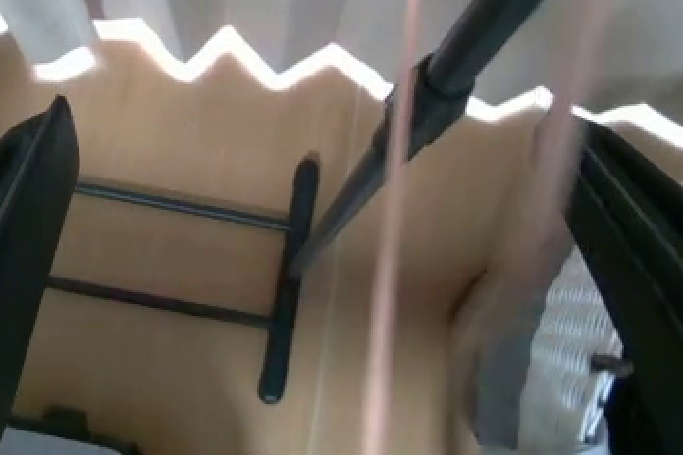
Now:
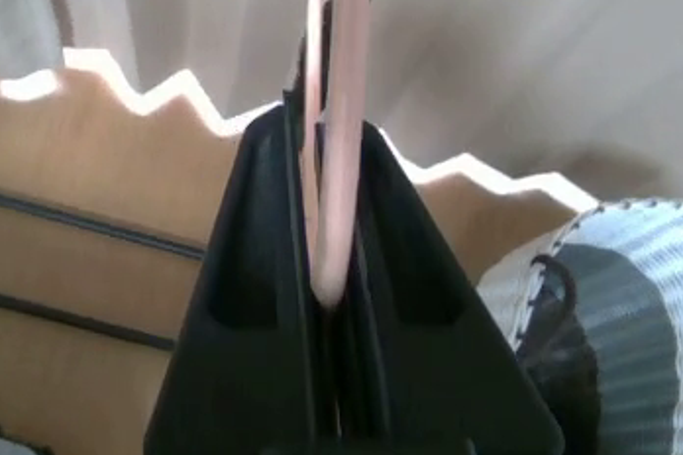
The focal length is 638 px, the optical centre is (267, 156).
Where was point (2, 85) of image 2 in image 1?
[38, 68]
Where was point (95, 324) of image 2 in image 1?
[164, 304]
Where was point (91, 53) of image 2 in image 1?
[124, 24]
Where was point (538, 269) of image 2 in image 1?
hidden
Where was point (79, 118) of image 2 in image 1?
[122, 91]
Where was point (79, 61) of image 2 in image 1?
[113, 32]
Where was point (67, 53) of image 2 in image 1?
[99, 26]
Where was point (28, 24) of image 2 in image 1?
[54, 6]
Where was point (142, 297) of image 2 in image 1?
[208, 271]
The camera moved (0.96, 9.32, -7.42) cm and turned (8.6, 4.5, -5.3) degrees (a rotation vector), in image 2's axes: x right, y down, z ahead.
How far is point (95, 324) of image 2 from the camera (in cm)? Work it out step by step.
Match in image 1: (164, 304)
Lens distortion: small
With the camera's turn undone = (164, 304) rotated by (-8.6, -4.5, 5.3) degrees = (87, 399)
Parallax in y = 399 - 324 = 75 px
Pixels from centre = 399 - 156 = 243 px
Depth = (focal length * move down - pixels from centre * move ahead) / parallax = (638 * 9.32 - 243 * (-7.42)) / 75 = (5946.16 - (-1803.06)) / 75 = 7749.22 / 75 = 103.3 cm
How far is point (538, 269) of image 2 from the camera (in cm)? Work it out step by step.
Match in image 1: hidden, so can't triangulate
Estimated depth ≈ 69.5 cm
